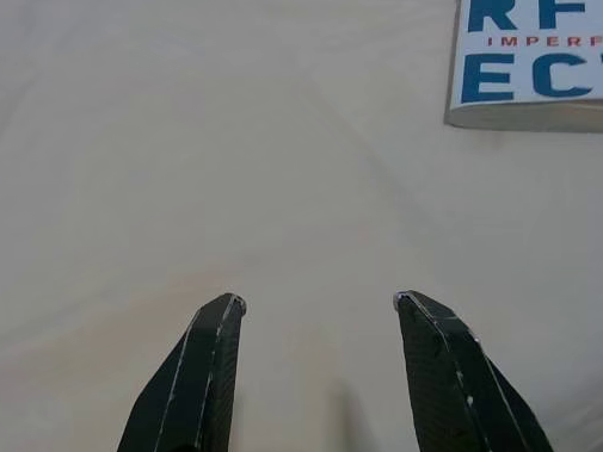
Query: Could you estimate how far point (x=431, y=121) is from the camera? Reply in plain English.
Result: Looks like 10.1 inches.
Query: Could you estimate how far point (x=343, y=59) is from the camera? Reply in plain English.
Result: Looks like 11.5 inches.
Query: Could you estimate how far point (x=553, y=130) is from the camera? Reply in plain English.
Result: Looks like 9.6 inches.
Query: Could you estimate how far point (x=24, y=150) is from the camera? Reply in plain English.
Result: Looks like 11.4 inches.
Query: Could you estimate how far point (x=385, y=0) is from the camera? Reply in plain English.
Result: Looks like 12.5 inches.
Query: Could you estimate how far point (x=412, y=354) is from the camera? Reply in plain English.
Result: Looks like 3.9 inches.
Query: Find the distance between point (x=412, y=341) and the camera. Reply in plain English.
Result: About 3.9 inches.
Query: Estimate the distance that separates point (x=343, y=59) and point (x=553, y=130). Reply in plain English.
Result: About 4.8 inches.
